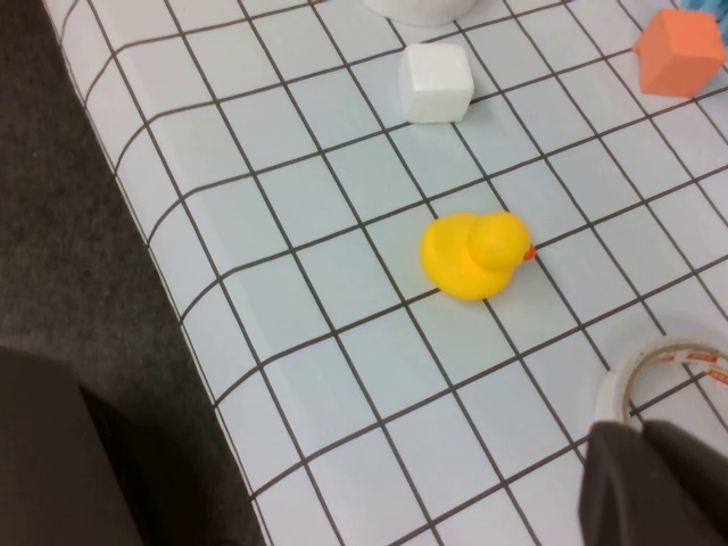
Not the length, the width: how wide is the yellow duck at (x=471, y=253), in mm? About 61 millimetres, judging by the image.
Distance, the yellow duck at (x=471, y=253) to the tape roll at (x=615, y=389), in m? I get 0.095 metres.
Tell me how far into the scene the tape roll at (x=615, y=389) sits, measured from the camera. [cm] It's about 32.7 centimetres away.
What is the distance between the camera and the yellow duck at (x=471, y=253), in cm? About 35.0 centimetres from the camera.
